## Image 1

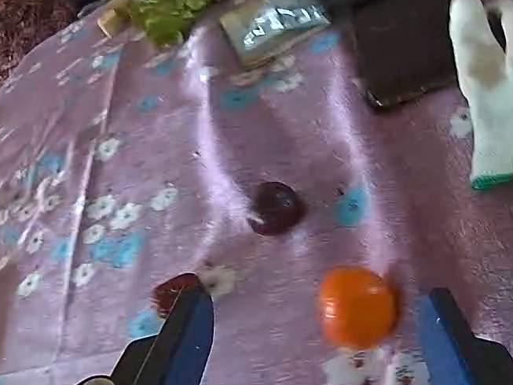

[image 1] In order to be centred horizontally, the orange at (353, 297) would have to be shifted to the left.
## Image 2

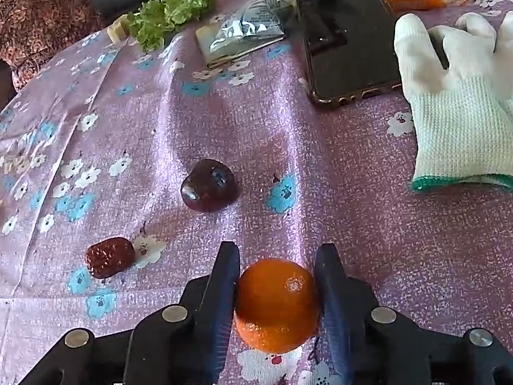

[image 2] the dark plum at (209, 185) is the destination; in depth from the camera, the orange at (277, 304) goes farther
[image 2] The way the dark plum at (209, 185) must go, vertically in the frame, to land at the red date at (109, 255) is down.
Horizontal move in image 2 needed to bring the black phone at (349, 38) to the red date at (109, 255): left.
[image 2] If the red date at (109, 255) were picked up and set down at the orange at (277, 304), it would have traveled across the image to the right.
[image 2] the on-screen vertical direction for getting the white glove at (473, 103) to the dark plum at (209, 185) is down
